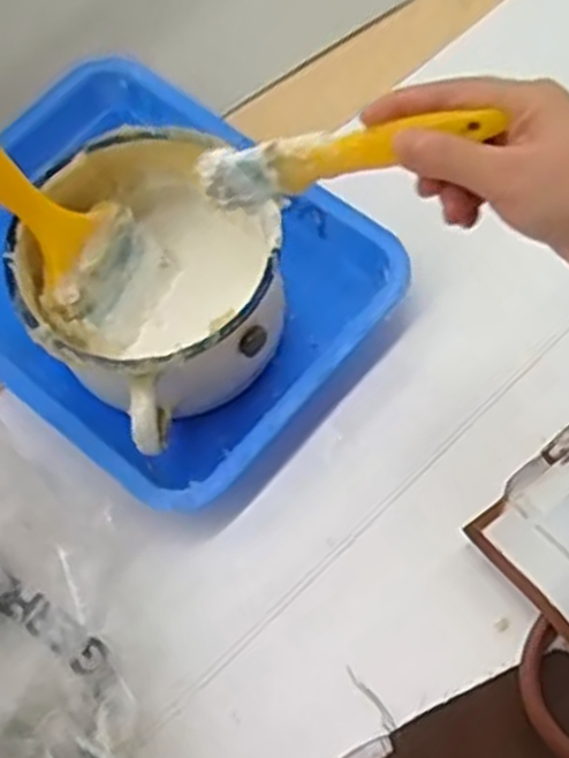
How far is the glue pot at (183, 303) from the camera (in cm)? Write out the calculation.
Edges: (51, 167), (241, 394)
True span ≈ 17.0 cm
Span in pixels = √((241 - 51)² + (394 - 167)²) = 296 px
Focal length ≈ 900 px
Depth = focal length · true span / span in pixels = 900 · 17.0 / 296 = 51.7 cm
